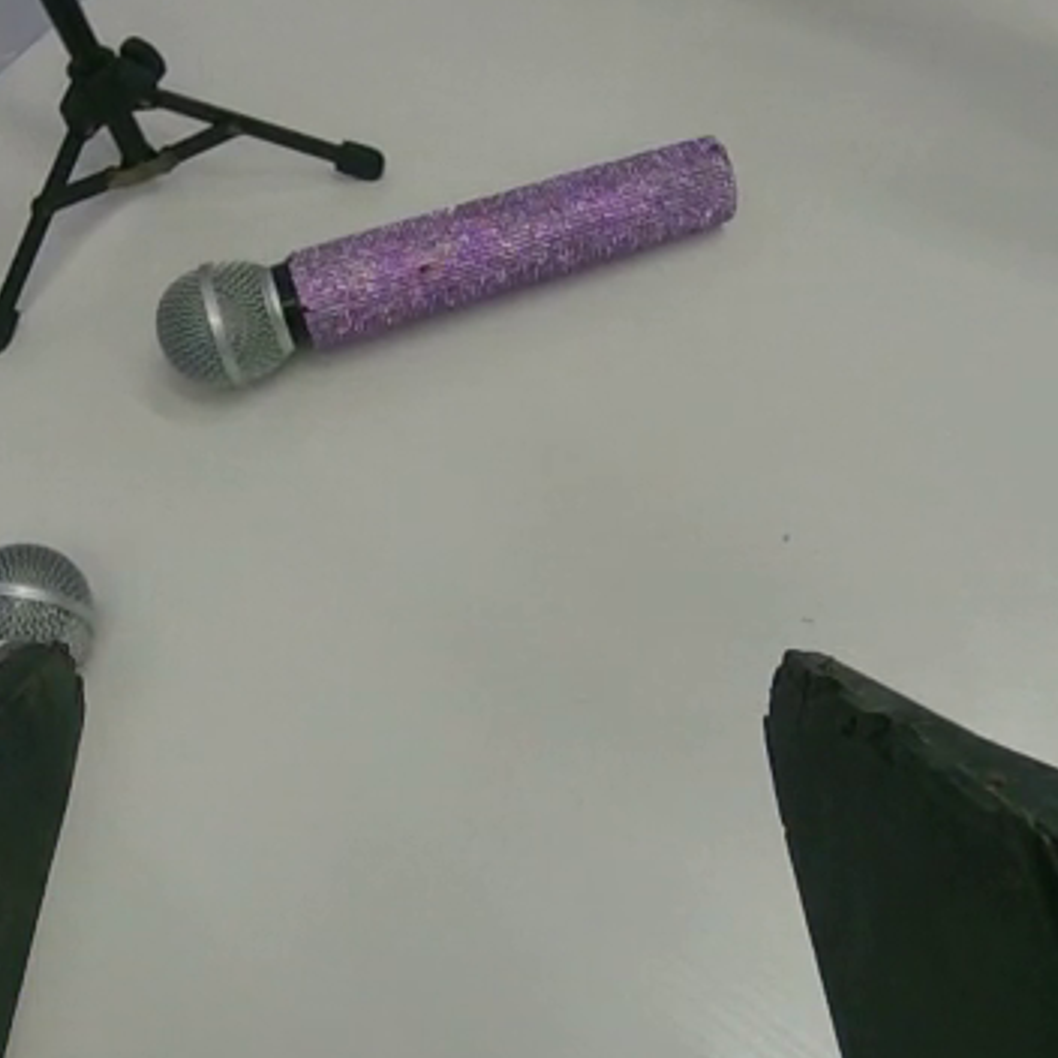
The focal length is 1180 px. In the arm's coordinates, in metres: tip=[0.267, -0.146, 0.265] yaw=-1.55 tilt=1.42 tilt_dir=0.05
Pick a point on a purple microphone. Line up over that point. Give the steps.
Purple microphone: at (235, 320)
Where the gripper would land: (578, 998)
Gap right in the picture ≈ -0.113 m
Gap up in the picture ≈ 0.242 m
Picture right, in the arm's axes = (cos(yaw), sin(yaw)) = (cos(-1.55), sin(-1.55)) = (0.021, -1.000)
Picture up, in the arm's axes = (-sin(yaw), cos(yaw)) = (1.000, 0.021)
Move = gap right × picture right + gap up × picture up = -0.113 × (0.021, -1.000) + 0.242 × (1.000, 0.021) = (0.240, 0.118) m
Goal = tip + move = (0.267, -0.146) + (0.240, 0.118) = (0.507, -0.028) m
Distance to move = √(0.240² + 0.118²) = 0.267 m
Lined up already (within 0.02 m)? 0.267 ≥ 0.02, so no
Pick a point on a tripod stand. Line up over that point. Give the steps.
Tripod stand: at (115, 79)
Where the gripper would land: (578, 998)
Gap right in the picture ≈ -0.168 m
Gap up in the picture ≈ 0.361 m
Picture right, in the arm's axes = (cos(yaw), sin(yaw)) = (cos(-1.55), sin(-1.55)) = (0.021, -1.000)
Picture up, in the arm's axes = (-sin(yaw), cos(yaw)) = (1.000, 0.021)
Move = gap right × picture right + gap up × picture up = -0.168 × (0.021, -1.000) + 0.361 × (1.000, 0.021) = (0.357, 0.176) m
Goal = tip + move = (0.267, -0.146) + (0.357, 0.176) = (0.624, 0.030) m
Distance to move = √(0.357² + 0.176²) = 0.398 m
Lined up already (within 0.02 m)? 0.398 ≥ 0.02, so no
